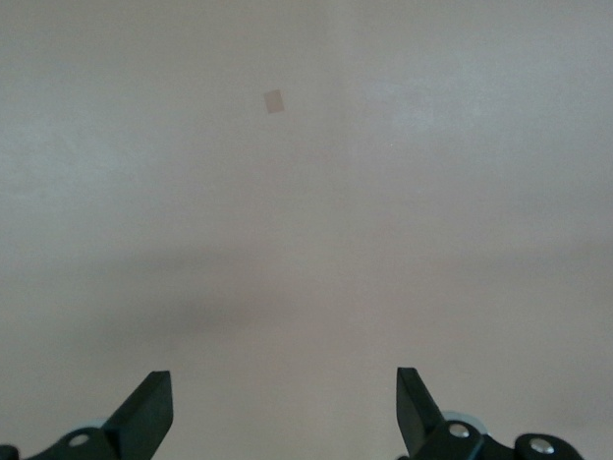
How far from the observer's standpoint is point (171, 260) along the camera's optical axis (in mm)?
574

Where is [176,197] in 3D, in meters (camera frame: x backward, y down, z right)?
(-0.558, -0.048, -0.190)

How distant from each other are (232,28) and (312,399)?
0.568 metres

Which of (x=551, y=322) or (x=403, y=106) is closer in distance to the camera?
(x=403, y=106)

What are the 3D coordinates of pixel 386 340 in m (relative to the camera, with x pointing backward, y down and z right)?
(-0.597, 0.174, 0.126)

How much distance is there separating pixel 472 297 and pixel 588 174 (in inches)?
9.72

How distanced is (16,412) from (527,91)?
3.037 feet

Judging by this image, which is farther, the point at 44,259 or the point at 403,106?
the point at 44,259

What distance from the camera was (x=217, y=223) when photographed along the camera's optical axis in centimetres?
56.4

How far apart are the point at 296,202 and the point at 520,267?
35.6 cm

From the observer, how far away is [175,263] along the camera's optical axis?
0.575 m

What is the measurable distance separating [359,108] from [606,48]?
0.352m

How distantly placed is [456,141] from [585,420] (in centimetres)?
51.4

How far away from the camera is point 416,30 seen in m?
0.518

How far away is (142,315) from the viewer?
58.9 centimetres

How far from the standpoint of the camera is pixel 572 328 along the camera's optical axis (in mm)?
593

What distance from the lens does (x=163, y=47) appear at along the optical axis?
0.522m

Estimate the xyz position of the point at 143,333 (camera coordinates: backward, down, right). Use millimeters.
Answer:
(-595, 162, -254)

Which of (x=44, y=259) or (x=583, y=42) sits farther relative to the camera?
(x=44, y=259)

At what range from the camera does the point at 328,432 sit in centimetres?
62.6

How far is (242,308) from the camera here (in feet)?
1.927
